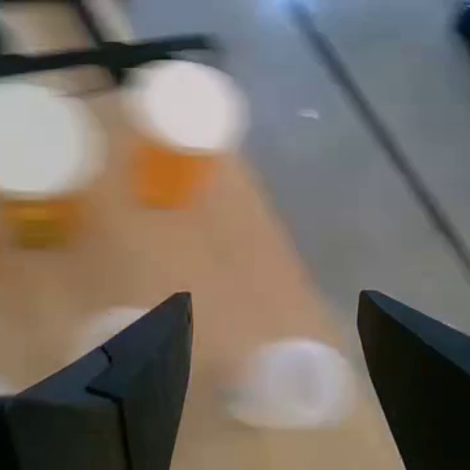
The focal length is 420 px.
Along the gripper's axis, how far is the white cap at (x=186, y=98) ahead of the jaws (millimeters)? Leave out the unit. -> 89
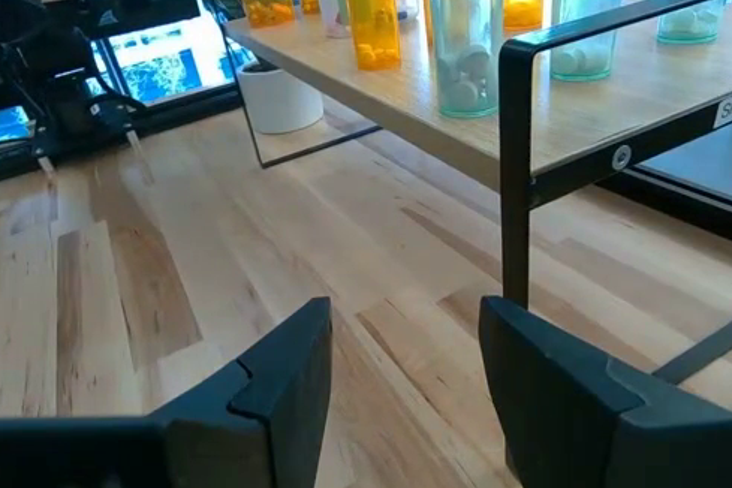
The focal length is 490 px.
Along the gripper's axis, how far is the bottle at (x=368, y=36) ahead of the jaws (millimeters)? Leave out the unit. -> 152
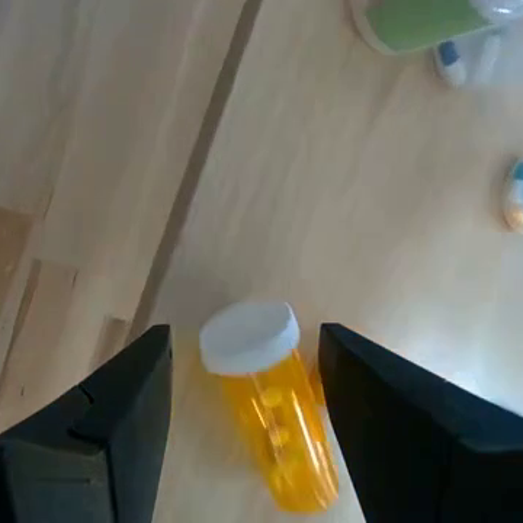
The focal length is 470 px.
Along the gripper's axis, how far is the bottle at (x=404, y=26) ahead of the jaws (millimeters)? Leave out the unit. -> 51
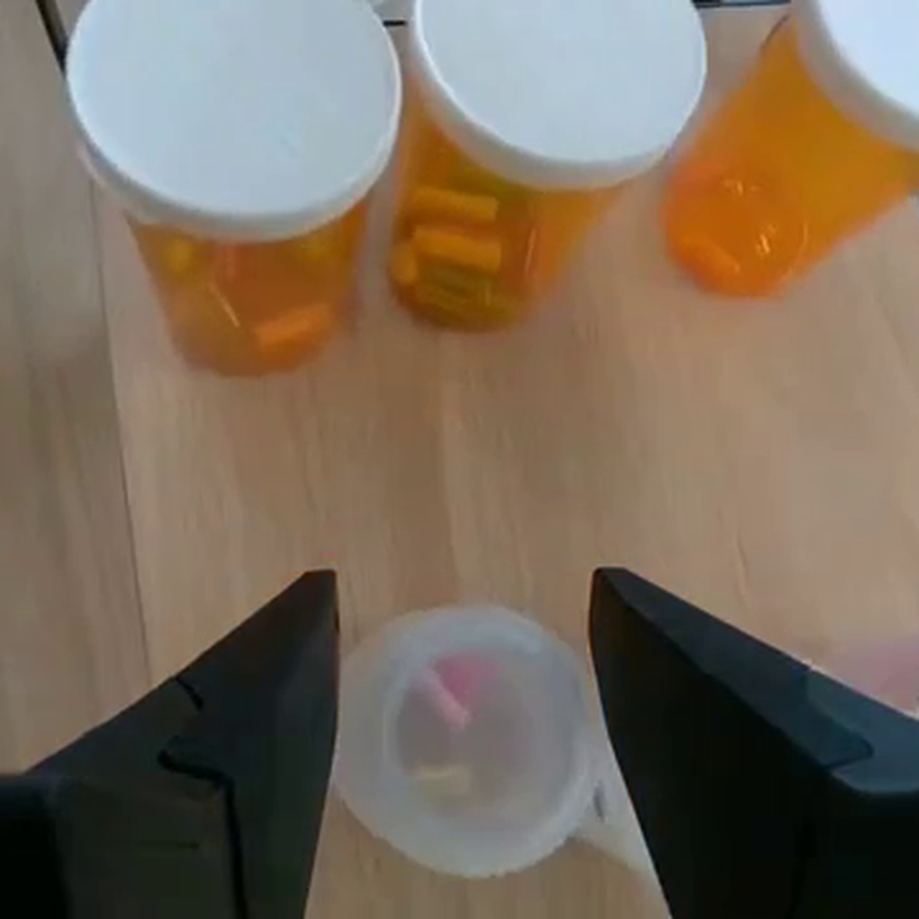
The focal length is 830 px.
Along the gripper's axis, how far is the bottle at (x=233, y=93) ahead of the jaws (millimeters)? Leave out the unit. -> 26
